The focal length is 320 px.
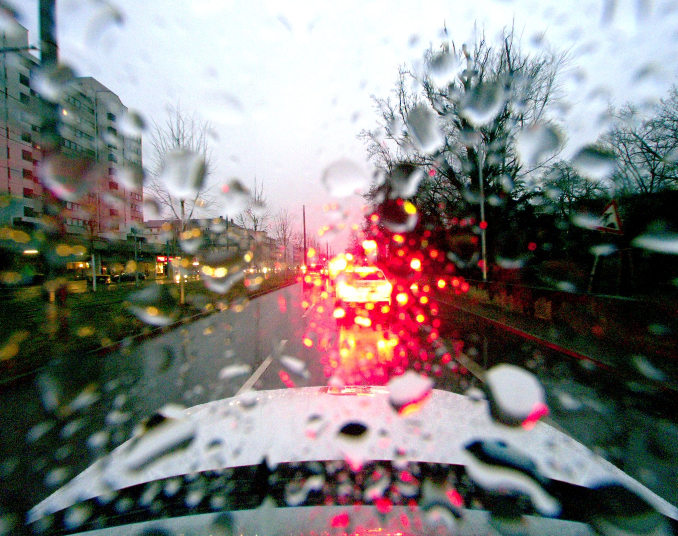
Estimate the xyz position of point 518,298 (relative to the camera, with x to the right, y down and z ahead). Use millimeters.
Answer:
(4926, 829, 8859)

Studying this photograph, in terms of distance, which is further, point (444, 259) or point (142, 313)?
point (444, 259)

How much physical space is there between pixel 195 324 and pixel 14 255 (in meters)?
51.9

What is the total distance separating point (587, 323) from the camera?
631 centimetres

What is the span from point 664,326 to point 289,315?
816 cm

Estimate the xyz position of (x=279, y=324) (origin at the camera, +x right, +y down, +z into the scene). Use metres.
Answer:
(-1.55, 1.44, 8.51)

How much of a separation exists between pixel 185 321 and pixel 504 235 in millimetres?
13758

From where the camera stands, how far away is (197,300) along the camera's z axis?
14.0 m

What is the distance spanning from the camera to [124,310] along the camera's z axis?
1076 centimetres

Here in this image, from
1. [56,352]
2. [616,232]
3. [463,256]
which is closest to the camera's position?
[56,352]

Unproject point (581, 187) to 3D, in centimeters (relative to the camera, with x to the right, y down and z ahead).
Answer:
(532, -174, 704)

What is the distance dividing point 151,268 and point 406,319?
67.1 meters

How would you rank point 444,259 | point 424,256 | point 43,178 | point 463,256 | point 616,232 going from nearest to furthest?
point 43,178
point 616,232
point 463,256
point 444,259
point 424,256

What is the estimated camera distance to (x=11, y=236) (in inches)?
1375

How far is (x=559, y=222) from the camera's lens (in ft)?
24.1

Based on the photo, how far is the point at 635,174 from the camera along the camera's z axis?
657 cm

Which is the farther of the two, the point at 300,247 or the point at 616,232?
the point at 300,247

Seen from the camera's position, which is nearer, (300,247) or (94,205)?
(300,247)

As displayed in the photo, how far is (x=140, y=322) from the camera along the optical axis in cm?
826

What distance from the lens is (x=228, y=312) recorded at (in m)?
10.7

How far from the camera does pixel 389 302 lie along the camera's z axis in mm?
9841

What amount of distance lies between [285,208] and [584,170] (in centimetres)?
2699

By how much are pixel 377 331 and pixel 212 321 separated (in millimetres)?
4701
